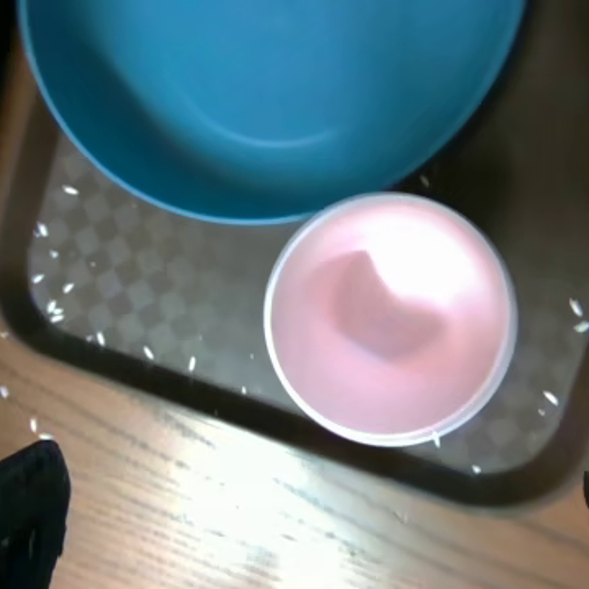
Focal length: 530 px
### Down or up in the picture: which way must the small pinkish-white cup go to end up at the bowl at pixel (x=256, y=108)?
up

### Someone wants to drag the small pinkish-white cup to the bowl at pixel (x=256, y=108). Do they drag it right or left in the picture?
left

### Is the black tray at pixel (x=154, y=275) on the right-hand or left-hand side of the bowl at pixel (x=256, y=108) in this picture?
left

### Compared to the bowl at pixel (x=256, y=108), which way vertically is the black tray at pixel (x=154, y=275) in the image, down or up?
down

